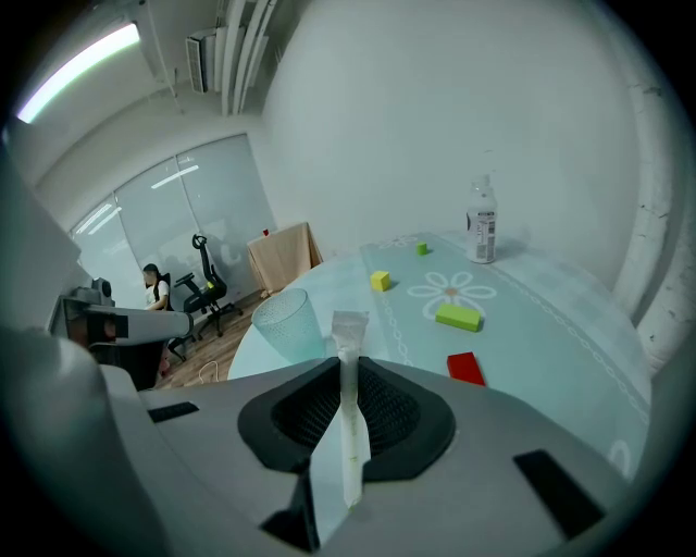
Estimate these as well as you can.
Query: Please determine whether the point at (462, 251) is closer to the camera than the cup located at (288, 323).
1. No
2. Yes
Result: 1
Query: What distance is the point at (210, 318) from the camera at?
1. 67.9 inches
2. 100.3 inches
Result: 1
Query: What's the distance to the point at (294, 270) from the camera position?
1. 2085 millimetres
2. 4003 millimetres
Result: 1
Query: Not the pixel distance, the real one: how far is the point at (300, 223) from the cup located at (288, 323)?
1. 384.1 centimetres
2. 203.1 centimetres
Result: 2
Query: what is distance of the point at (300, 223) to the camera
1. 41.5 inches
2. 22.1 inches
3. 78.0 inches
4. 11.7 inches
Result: 3
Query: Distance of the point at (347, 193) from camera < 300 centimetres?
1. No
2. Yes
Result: 2
